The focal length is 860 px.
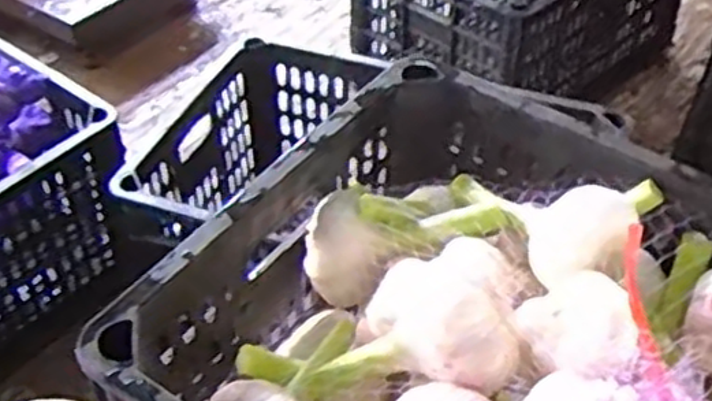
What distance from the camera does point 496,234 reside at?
50.7 cm

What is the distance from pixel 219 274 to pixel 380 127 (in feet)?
0.496

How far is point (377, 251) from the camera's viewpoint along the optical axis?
0.477 metres

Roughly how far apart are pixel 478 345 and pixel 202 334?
0.156 metres

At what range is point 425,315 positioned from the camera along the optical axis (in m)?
0.415

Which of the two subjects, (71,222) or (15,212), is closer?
(15,212)

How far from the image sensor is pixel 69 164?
33.54 inches

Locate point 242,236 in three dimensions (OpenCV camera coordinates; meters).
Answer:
(-0.060, 0.020, 0.458)

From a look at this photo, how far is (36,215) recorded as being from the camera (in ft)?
2.817

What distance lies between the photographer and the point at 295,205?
1.631 feet

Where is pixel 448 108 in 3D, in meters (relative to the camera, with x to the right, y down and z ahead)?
(0.058, -0.056, 0.548)

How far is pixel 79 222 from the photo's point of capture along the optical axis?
920mm

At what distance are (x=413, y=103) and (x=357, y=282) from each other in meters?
0.125

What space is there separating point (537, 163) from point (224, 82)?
0.496 m

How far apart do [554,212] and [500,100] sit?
3.59 inches

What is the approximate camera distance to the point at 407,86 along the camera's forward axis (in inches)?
21.25

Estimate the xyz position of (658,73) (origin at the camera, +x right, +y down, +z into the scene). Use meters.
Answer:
(0.446, -0.185, 1.300)

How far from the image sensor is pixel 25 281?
2.897ft

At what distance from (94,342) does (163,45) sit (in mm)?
993
